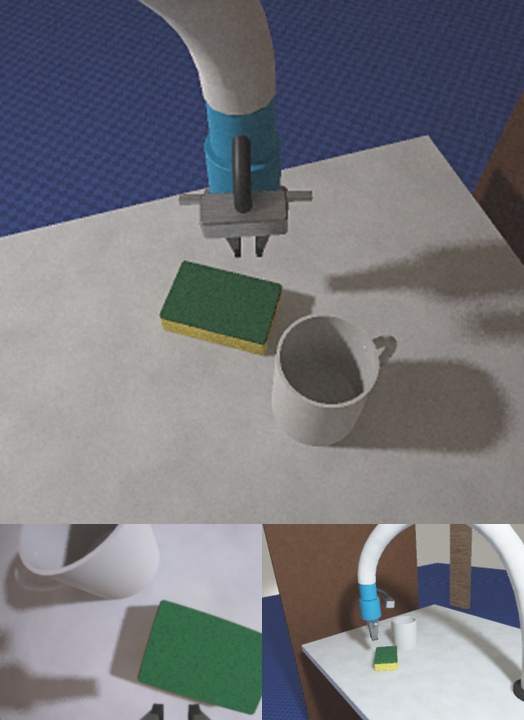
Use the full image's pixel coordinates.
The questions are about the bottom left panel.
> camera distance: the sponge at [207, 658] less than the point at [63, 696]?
yep
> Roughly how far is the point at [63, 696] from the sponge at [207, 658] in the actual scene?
17.9 cm
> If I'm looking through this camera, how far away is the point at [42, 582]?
17.8 cm
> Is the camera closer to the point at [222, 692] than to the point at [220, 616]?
yep
